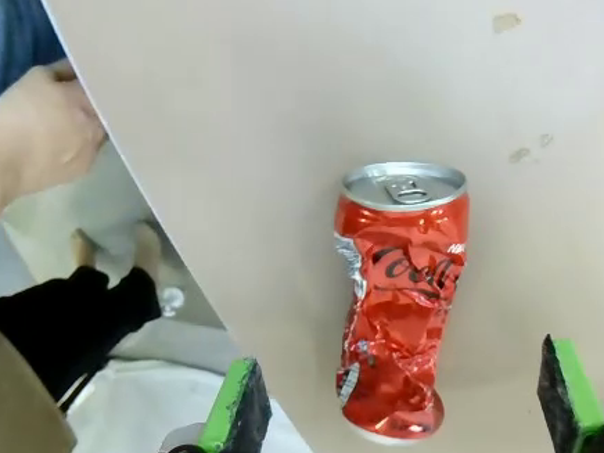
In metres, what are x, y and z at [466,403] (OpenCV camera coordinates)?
(0.090, 0.098, 0.256)

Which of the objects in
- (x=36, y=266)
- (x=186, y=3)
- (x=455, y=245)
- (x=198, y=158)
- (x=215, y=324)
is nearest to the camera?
(x=455, y=245)

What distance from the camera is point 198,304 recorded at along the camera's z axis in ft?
4.331

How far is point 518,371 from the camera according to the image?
0.244 m

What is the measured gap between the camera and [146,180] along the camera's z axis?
24.6 cm

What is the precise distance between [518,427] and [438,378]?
0.206 ft

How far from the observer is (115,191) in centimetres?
126.0

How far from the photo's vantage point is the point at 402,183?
20.3 cm

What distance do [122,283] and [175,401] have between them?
396 mm

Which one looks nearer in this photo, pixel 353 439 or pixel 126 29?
pixel 126 29

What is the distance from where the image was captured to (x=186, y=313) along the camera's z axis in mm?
1338

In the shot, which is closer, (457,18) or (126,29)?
(457,18)

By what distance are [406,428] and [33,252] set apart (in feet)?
4.941

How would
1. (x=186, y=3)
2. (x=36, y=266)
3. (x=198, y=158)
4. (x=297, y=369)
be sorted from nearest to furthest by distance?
(x=186, y=3), (x=198, y=158), (x=297, y=369), (x=36, y=266)

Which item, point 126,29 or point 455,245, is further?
point 126,29

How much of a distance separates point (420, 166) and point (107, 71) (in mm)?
158

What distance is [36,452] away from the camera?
22.53 inches

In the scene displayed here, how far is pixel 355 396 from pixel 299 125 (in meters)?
0.127

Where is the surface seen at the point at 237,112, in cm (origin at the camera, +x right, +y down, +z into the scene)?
(-3.0, -5.2, 22.6)

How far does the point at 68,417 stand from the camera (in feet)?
4.218

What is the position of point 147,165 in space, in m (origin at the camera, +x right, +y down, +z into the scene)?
(-0.077, -0.030, 0.243)

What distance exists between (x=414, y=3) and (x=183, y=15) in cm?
10.4

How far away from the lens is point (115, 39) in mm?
224
